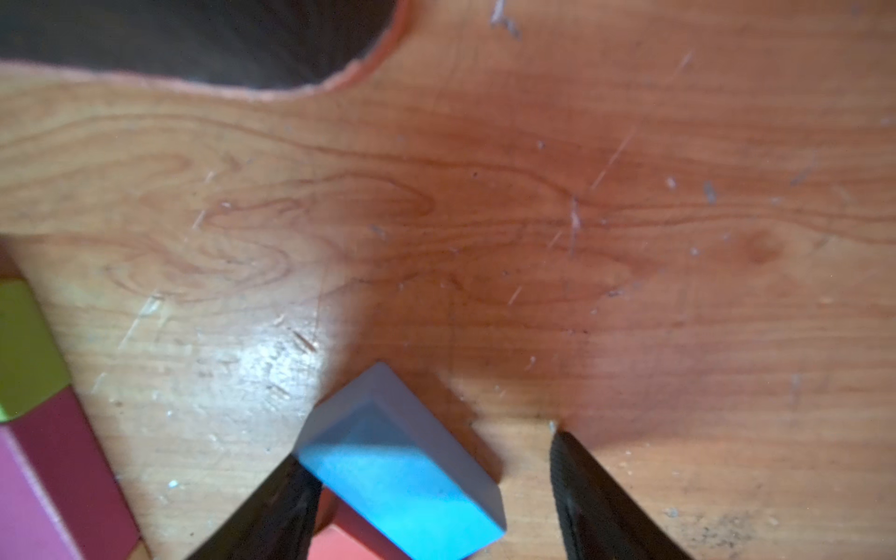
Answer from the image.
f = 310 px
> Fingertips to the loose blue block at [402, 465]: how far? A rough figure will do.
around 2 cm
